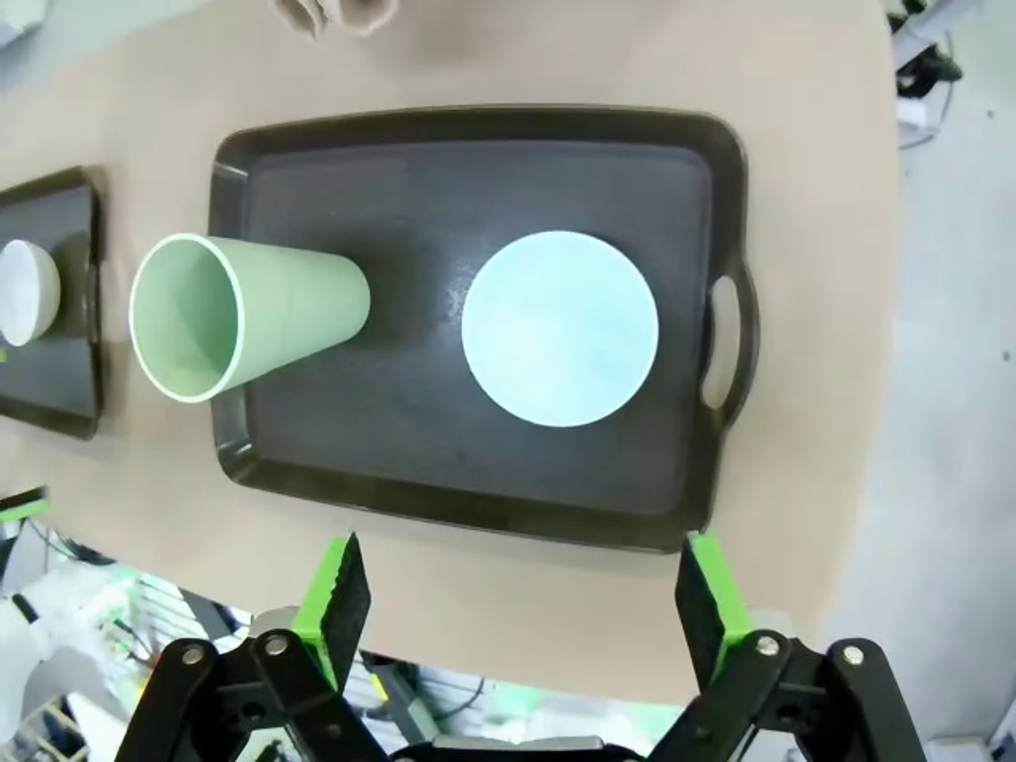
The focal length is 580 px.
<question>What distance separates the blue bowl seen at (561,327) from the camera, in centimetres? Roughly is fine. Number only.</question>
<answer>33</answer>
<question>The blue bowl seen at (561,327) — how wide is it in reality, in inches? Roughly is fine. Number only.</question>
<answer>4</answer>
